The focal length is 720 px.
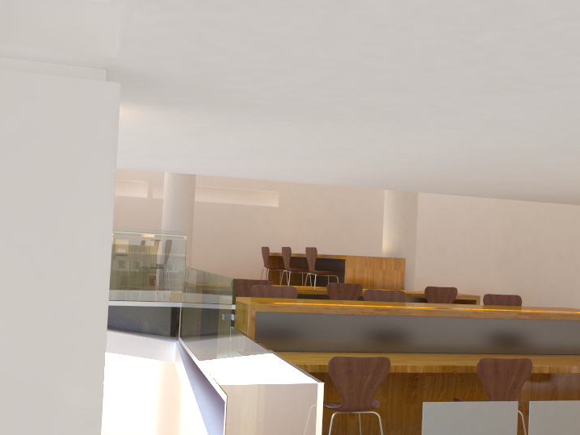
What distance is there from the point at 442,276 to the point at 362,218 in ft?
6.26

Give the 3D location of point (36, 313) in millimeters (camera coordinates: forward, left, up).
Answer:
(1115, 402, -152)

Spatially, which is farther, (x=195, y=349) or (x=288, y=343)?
(x=195, y=349)

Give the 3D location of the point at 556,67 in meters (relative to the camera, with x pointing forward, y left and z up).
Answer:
(1.09, -0.39, 0.22)

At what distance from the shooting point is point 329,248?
12290 mm

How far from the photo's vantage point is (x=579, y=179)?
94.9 inches

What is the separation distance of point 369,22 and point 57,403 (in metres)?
0.75

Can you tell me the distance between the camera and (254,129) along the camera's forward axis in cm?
172

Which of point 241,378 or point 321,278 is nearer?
point 241,378

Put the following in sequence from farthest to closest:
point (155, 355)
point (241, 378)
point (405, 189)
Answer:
1. point (155, 355)
2. point (241, 378)
3. point (405, 189)

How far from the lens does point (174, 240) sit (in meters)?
7.75

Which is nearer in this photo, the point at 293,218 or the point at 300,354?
the point at 300,354

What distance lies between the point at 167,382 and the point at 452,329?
5220 mm

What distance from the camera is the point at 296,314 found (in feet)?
16.0

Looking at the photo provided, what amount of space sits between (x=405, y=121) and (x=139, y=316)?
6.68 metres

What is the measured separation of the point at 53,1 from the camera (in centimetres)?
110

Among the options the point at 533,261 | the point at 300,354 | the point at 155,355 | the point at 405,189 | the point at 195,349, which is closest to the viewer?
the point at 405,189

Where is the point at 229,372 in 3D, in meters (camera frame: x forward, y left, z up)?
(4.67, 0.40, -1.02)

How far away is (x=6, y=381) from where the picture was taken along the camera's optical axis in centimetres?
110

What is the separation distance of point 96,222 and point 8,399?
310mm

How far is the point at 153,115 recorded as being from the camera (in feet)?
5.25

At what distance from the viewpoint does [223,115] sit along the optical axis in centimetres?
156

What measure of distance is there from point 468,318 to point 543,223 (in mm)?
4271
